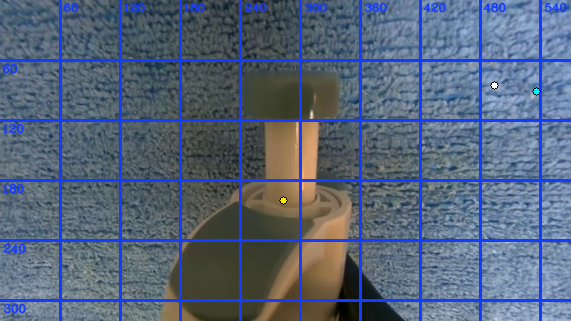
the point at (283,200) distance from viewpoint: 2.8 in
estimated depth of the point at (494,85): 3.2 in
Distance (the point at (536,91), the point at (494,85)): 0.5 in
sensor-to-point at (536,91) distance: 3.2 in
